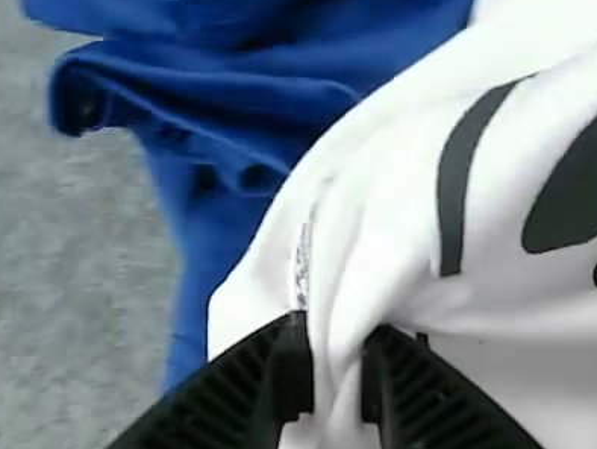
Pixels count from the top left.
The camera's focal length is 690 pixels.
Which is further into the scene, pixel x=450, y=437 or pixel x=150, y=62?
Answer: pixel x=150, y=62
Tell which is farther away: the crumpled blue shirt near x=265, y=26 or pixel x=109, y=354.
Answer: pixel x=109, y=354
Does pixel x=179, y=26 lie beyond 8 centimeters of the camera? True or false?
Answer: true
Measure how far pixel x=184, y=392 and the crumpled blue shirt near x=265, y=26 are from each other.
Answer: 11.3 centimeters
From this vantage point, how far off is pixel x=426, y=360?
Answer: 11.2 centimeters
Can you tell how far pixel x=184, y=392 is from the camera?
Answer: 10.6 centimeters
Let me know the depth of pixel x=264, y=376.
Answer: 11.1 centimeters
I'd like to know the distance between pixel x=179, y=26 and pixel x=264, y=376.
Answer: 11.0 centimeters
